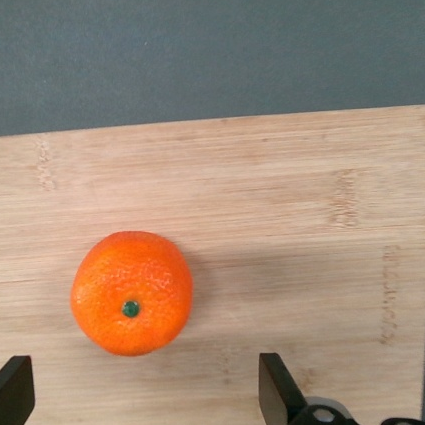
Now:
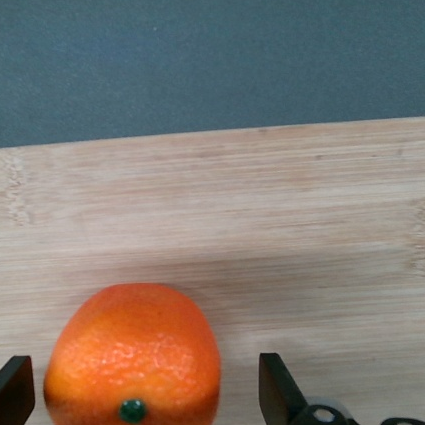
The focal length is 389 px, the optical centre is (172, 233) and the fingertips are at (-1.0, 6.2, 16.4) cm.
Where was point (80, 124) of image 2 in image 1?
[90, 115]
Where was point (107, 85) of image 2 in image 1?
[110, 86]
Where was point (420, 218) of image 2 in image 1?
[339, 184]
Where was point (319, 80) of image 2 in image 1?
[269, 82]
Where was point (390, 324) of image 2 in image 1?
[318, 263]
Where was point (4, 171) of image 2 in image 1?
[35, 150]
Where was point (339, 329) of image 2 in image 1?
[281, 266]
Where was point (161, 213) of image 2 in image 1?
[151, 181]
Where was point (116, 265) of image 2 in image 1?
[118, 220]
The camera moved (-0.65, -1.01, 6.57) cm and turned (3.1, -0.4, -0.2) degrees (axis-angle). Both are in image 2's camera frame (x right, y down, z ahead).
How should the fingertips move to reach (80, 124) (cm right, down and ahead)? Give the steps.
Same point in image 1: (90, 115)
Lens distortion: small
With the camera's turn undone = (90, 115) rotated by (-3.1, 0.4, 0.2) degrees = (94, 138)
Parallax in x = 94 - 80 = 14 px
Pixels from centre = 94 - 172 = -78 px
Depth = (focal length * move right - pixels from centre * move ahead) / parallax = (389 * (-0.65) - (-78) * 6.57) / 14 = (-252.85 - (-512.46)) / 14 = 259.61 / 14 = 18.5 cm
Right of the camera = (x - centre x) * depth / focal length = (80 - 172) * 18.5 / 389 = -4.4 cm
Down from the camera = (y - centre y) * depth / focal length = (124 - 233) * 18.5 / 389 = -5.2 cm
Offset = (right, down, depth) - fingertips = (-4.4, -5.2, 18.5) - (-1.0, 6.2, 16.4) = (-3.4, -11.4, 2.1) cm
Would closing now pinch that exact spot? no
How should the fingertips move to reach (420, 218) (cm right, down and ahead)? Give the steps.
Same point in image 1: (339, 184)
Lens distortion: small
With the camera's turn undone = (339, 184) rotated by (-3.1, 0.4, 0.2) degrees = (341, 206)
Parallax in x = 341 - 420 = -79 px
Pixels from centre = 341 - 172 = 169 px
Depth = (focal length * move right - pixels from centre * move ahead) / parallax = (389 * (-0.65) - 169 * 6.57) / (-79) = (-252.85 - 1110.33) / (-79) = -1363.18 / (-79) = 17.3 cm
Right of the camera = (x - centre x) * depth / focal length = (420 - 172) * 17.3 / 389 = 11.0 cm
Down from the camera = (y - centre y) * depth / focal length = (218 - 233) * 17.3 / 389 = -0.7 cm
Offset = (right, down, depth) - fingertips = (11.0, -0.7, 17.3) - (-1.0, 6.2, 16.4) = (12.0, -6.9, 0.9) cm
Would closing now pinch that exact spot? no
